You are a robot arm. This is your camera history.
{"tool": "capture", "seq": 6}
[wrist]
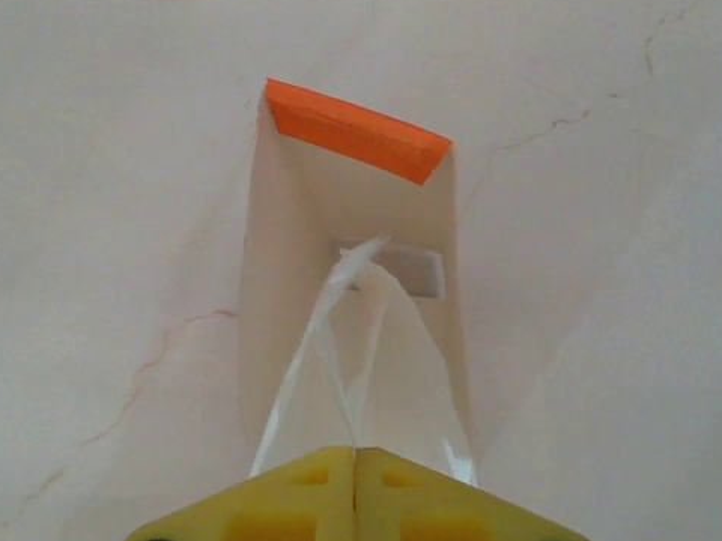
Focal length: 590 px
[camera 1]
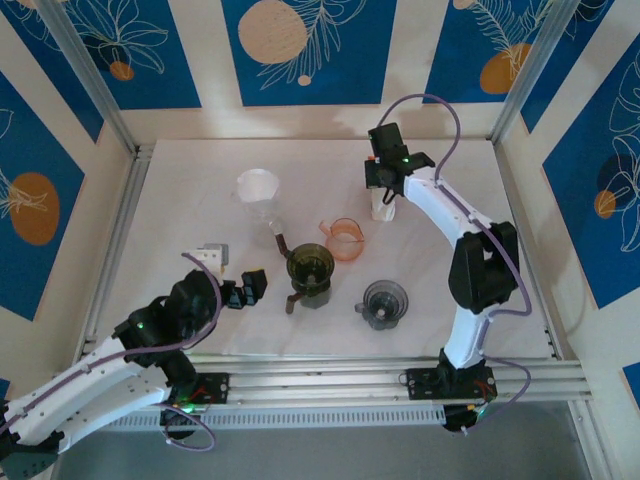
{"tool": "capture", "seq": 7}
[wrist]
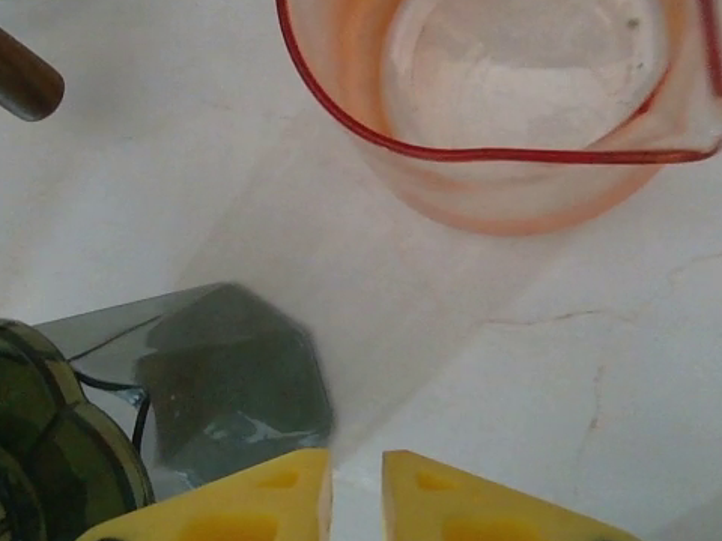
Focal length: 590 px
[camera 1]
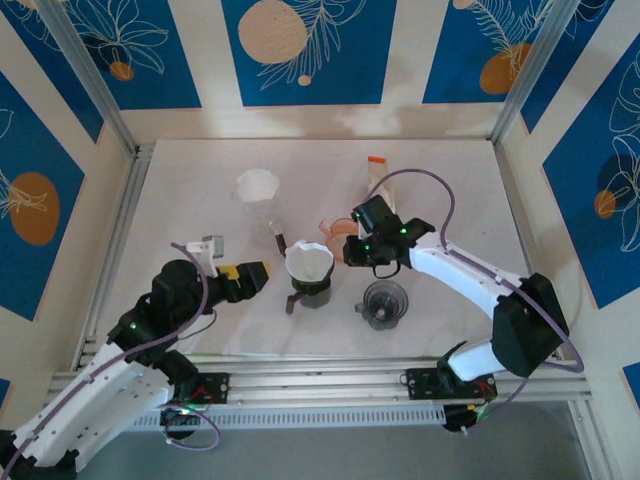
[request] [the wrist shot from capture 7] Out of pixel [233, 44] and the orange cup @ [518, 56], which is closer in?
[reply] orange cup @ [518, 56]
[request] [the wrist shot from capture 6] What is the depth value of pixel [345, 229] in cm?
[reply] 26
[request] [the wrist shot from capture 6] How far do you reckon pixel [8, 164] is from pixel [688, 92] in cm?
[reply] 35
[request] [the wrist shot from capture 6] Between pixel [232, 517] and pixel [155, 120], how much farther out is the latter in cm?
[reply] 22
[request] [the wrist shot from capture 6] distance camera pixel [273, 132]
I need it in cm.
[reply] 16
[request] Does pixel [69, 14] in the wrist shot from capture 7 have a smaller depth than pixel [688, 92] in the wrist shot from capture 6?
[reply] Yep.
